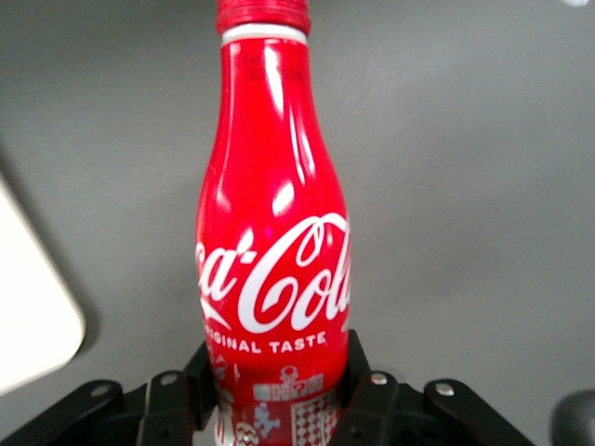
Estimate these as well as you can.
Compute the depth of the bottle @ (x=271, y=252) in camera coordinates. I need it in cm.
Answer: Approximately 10.3 cm.
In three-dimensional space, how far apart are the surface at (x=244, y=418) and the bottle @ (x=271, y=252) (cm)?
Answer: They're about 5.8 cm apart.
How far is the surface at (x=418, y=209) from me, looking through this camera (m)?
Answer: The surface at (x=418, y=209) sits about 0.309 m away.
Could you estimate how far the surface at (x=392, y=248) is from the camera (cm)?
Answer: 31.3 cm from the camera.
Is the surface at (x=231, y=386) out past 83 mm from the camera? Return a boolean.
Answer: true
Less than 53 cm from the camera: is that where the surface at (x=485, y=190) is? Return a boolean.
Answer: true
